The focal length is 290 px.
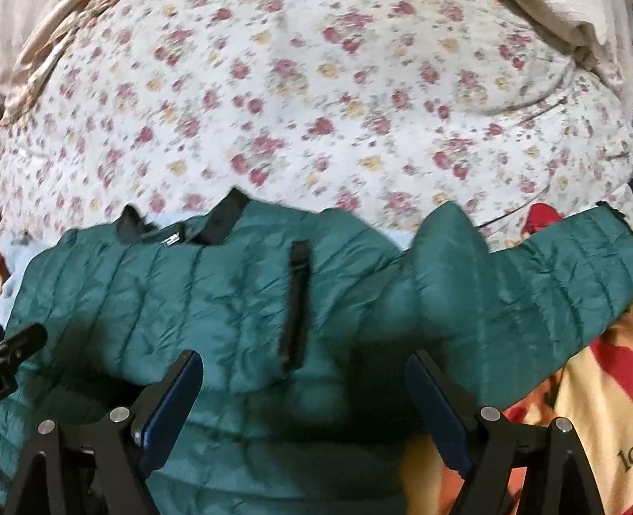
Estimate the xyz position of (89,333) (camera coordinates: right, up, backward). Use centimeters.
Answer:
(-21.9, -7.0, -20.9)

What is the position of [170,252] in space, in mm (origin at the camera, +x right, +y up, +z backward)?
(-146, 6, -263)

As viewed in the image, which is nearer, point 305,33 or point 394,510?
point 394,510

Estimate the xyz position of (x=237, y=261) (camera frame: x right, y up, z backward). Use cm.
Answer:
(-7.4, -0.4, -26.3)

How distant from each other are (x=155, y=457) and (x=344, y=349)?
150 millimetres

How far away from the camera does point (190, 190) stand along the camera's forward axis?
360 millimetres

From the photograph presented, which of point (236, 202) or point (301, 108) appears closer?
point (236, 202)

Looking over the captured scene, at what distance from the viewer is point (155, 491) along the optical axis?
0.403ft

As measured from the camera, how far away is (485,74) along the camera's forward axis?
31.2 centimetres

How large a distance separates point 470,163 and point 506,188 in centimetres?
6.3

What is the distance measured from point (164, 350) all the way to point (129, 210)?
20.1cm

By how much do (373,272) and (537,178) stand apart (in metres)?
0.315

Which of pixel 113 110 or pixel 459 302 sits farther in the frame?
pixel 113 110

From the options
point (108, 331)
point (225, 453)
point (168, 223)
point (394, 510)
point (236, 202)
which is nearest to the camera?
point (394, 510)

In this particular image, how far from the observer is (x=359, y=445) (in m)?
0.163

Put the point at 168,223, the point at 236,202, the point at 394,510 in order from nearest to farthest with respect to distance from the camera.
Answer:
the point at 394,510 → the point at 236,202 → the point at 168,223

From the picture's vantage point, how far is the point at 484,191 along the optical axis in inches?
13.25

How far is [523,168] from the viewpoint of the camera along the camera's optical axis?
1.078 ft

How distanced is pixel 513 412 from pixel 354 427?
0.166m

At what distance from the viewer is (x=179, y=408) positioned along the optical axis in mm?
78

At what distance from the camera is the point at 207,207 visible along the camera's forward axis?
36.0cm

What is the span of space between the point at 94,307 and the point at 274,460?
0.228 m

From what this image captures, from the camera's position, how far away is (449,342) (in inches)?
6.56
